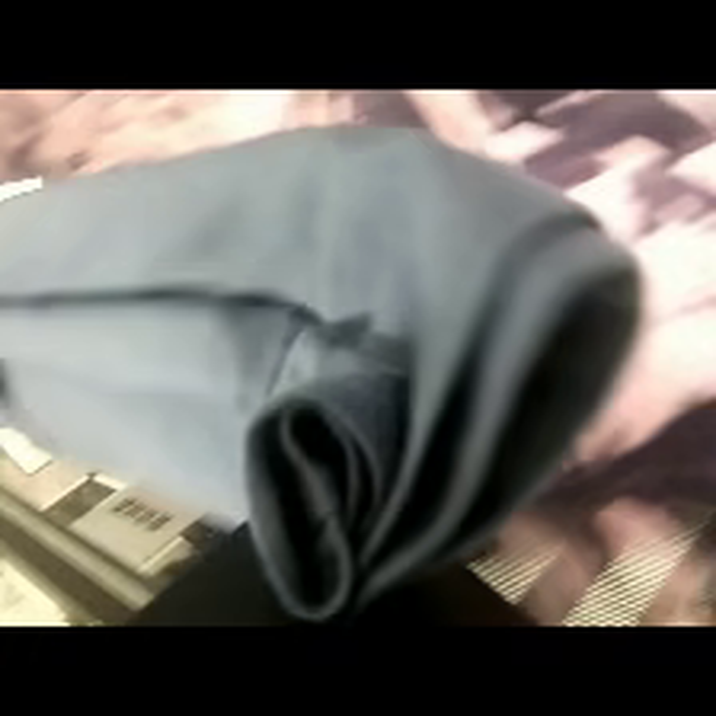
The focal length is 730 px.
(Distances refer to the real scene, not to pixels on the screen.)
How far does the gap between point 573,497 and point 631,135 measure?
103 millimetres

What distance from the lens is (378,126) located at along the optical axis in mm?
166

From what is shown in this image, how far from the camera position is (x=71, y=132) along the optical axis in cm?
27.3

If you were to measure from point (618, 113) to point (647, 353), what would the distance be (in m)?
0.052

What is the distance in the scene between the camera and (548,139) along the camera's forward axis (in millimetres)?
140

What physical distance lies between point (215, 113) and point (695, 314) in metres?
0.136

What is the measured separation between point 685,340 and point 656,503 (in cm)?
5.0

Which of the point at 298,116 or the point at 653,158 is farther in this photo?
the point at 298,116

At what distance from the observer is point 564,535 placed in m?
0.212

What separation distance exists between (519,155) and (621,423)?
0.223 feet

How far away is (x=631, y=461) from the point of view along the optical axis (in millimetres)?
177

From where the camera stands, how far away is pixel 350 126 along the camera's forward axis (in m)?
0.172

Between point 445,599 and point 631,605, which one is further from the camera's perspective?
point 631,605

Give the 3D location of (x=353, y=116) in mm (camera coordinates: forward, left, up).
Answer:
(170, -9, 65)

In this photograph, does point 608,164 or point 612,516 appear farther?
point 612,516

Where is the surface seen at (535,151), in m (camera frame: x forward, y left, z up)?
(0.143, -0.043, 0.048)

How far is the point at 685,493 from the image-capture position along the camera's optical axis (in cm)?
17.1

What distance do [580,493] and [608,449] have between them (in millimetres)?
21

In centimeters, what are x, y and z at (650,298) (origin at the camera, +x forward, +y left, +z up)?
(14.7, -6.8, 2.0)

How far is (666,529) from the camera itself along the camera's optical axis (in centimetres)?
18.3

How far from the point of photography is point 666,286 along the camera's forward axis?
142 millimetres
